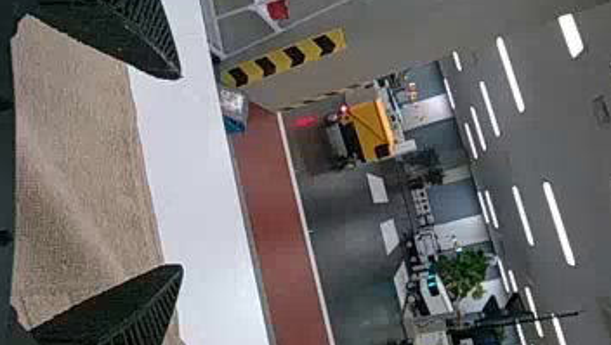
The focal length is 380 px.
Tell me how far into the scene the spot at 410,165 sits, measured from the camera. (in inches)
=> 417.1
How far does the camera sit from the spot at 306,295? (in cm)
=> 287.6
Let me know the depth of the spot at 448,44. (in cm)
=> 245.2
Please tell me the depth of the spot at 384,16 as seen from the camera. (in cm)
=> 202.7
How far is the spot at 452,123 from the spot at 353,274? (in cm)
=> 737.8
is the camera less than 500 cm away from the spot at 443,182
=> no
